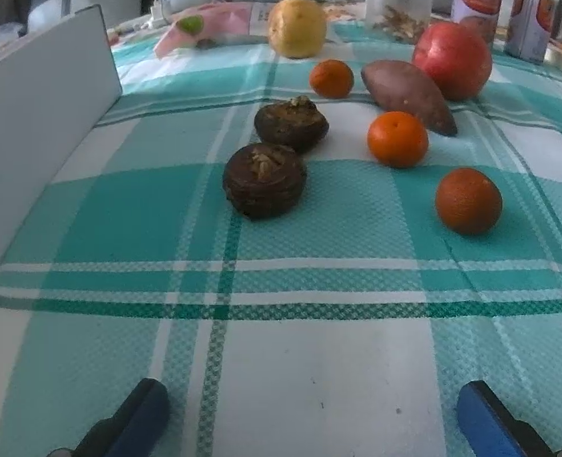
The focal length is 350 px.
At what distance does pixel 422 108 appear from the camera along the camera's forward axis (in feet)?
0.673

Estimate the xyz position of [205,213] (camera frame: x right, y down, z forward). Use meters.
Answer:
(-0.037, -0.008, 0.170)

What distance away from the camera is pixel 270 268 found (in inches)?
5.64

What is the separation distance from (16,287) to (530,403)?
0.241m

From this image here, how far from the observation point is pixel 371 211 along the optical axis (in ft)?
0.532

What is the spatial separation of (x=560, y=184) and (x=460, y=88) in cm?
10.5

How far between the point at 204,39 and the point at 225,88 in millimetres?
148

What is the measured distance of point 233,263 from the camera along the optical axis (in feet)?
0.482

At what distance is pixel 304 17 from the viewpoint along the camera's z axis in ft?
0.954

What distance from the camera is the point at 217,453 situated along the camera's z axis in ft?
0.305

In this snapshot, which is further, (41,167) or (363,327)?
(41,167)

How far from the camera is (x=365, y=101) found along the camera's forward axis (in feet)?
0.805

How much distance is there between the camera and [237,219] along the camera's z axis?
0.541 ft

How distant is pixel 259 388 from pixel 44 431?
0.090m

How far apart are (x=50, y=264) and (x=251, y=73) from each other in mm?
234

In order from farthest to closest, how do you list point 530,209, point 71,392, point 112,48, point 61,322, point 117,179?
point 112,48 > point 117,179 > point 530,209 > point 61,322 > point 71,392

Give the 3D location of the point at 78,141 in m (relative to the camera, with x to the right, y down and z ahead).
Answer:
(-0.164, -0.076, 0.248)

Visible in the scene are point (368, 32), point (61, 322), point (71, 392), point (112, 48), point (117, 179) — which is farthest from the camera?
point (112, 48)

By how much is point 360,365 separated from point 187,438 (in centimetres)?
6.4

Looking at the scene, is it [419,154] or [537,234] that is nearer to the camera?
[537,234]

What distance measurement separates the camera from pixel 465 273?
0.132 m

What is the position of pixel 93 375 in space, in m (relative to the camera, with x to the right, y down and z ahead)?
(-0.074, 0.053, 0.114)

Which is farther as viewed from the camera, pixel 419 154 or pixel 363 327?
pixel 419 154
